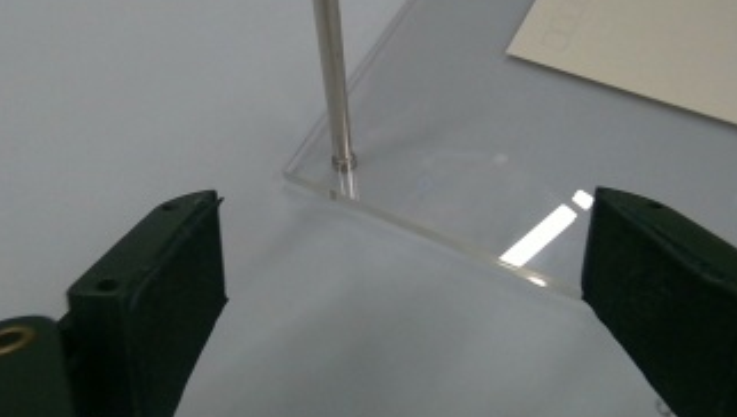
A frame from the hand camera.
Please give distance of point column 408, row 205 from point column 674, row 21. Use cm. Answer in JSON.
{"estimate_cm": 12.9}
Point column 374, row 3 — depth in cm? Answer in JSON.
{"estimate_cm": 20.1}
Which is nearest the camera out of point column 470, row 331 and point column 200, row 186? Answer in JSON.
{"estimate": "point column 470, row 331"}
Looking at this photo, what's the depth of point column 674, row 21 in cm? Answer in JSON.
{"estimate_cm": 18.7}
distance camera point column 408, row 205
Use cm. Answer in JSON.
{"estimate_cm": 15.2}
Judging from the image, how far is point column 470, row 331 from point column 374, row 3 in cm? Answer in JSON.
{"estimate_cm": 13.8}
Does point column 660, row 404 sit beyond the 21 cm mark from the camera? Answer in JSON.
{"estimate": false}
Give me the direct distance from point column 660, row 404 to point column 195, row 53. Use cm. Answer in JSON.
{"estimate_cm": 18.7}
